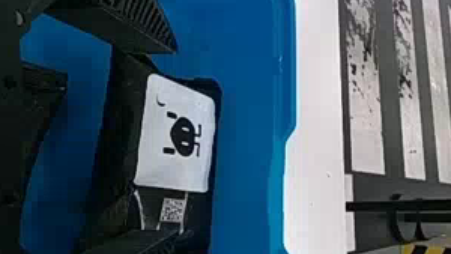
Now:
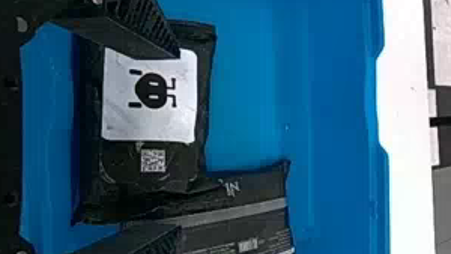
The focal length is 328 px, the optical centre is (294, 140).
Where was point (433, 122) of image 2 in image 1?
[350, 207]
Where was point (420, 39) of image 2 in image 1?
[337, 125]
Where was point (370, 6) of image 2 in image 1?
[282, 81]
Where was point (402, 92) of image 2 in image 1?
[317, 179]
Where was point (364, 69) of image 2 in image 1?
[271, 153]
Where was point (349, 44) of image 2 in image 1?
[255, 120]
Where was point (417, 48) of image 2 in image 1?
[334, 134]
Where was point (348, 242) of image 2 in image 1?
out of view
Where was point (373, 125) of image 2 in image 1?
[277, 221]
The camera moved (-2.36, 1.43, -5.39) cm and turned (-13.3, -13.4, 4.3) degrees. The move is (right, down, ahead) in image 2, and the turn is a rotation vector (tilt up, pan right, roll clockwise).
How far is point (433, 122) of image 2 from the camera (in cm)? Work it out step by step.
Match in image 1: (350, 207)
Lens distortion: small
Corrected for the turn = (350, 207) rotated by (13.3, 13.4, -4.3) degrees = (434, 124)
Shift in y = 124 - 122 = 2 px, too small to triangulate
Depth ~ 155.0 cm
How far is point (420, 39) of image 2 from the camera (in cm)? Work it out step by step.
Match in image 1: (337, 125)
Lens distortion: small
Corrected for the turn = (337, 125) rotated by (13.3, 13.4, -4.3) degrees = (418, 36)
Shift in y = 36 - 39 = -3 px, too small to triangulate
Depth ~ 42.1 cm
